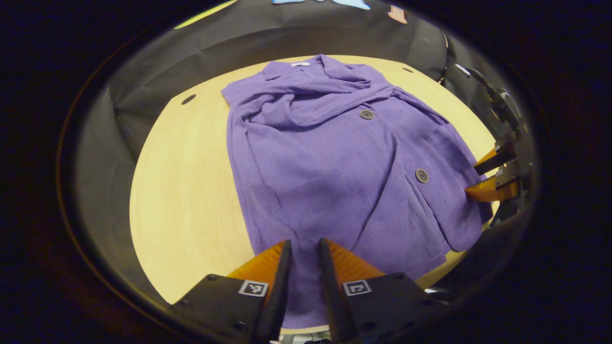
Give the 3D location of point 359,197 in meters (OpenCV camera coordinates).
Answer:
(0.059, 0.027, 0.158)

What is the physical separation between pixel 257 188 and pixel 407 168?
190 mm

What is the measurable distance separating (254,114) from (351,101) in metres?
0.163

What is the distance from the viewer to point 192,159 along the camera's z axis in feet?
0.690

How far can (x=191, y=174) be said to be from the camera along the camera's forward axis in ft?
0.639

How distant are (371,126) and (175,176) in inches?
13.36

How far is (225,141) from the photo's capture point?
221 millimetres

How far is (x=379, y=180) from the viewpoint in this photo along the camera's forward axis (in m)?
0.165

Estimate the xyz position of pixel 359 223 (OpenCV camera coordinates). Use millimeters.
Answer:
(55, 57, 143)

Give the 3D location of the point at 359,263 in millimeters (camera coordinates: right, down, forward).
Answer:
(40, 74, 91)

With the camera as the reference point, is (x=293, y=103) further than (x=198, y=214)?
Yes

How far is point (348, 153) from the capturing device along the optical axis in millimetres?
186

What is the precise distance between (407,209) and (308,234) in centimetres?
11.5

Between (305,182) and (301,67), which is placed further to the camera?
(301,67)

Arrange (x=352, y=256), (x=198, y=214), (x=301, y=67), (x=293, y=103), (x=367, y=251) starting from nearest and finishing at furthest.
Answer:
(x=352, y=256) → (x=367, y=251) → (x=198, y=214) → (x=293, y=103) → (x=301, y=67)

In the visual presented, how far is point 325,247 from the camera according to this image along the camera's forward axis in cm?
11.7

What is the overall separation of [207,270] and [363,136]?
0.294 m

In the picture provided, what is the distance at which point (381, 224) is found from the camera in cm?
13.8

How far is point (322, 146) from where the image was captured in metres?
0.193

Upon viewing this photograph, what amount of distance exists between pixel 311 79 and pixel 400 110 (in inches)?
7.42

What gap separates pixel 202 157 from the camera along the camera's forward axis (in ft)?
0.686

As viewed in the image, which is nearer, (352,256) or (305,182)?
(352,256)

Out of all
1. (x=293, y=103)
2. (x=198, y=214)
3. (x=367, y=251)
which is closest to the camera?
(x=367, y=251)
